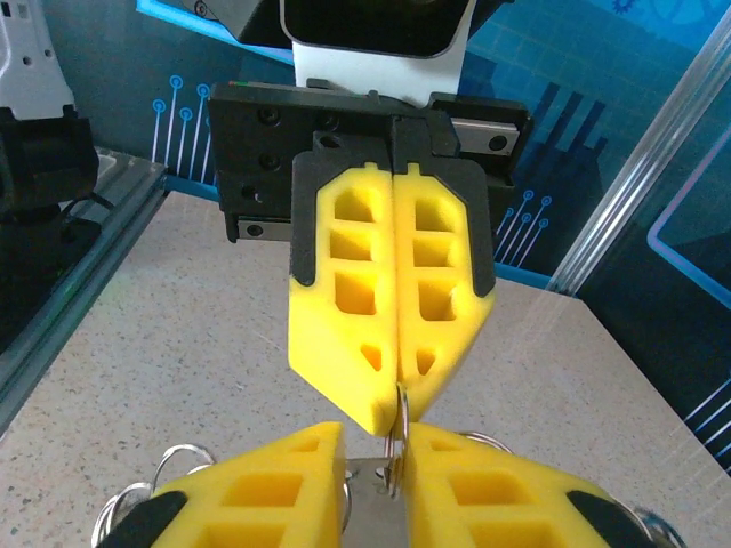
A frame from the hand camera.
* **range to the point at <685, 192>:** 68.3 cm
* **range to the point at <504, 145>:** 15.2 cm
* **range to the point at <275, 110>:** 12.6 cm
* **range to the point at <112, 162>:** 62.3 cm
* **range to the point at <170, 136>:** 65.3 cm
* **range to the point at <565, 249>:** 84.1 cm
